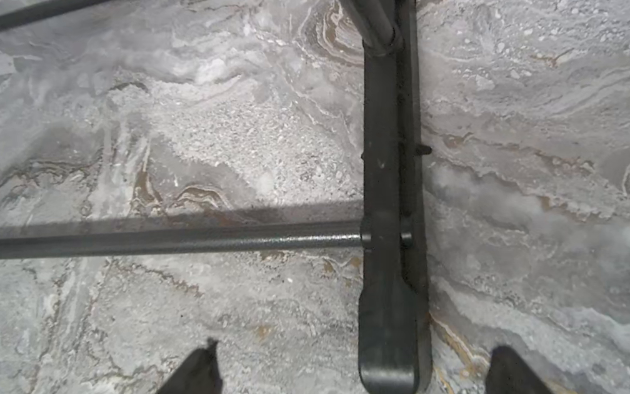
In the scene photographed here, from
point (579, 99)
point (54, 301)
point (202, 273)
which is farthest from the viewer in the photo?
point (54, 301)

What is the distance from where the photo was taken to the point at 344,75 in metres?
0.247

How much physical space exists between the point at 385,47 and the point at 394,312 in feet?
0.393

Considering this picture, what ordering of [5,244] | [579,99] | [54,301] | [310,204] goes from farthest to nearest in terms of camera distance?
[5,244], [54,301], [310,204], [579,99]

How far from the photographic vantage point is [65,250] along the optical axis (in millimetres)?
300

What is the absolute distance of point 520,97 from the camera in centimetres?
20.3

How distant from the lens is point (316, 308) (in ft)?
0.754

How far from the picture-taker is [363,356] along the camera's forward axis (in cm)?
18.9

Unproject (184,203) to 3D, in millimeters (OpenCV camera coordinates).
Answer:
(-81, 2, 277)

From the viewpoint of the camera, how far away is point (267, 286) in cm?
24.3

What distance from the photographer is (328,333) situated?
225 mm

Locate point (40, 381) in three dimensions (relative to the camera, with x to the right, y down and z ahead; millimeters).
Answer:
(-168, 104, 296)

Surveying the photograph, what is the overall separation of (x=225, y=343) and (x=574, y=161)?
20.1 centimetres

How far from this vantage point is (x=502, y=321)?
0.191m

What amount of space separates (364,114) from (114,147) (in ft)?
0.644

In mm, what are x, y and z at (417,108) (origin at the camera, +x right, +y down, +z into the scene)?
(56, -45, 219)

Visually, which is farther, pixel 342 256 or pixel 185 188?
pixel 185 188

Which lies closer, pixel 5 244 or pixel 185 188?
pixel 185 188

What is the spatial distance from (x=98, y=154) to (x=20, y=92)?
12.2cm

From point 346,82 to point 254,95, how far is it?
6.4 cm

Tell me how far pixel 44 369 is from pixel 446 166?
0.275 metres

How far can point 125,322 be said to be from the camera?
27.8cm

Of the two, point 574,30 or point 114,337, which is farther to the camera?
point 114,337
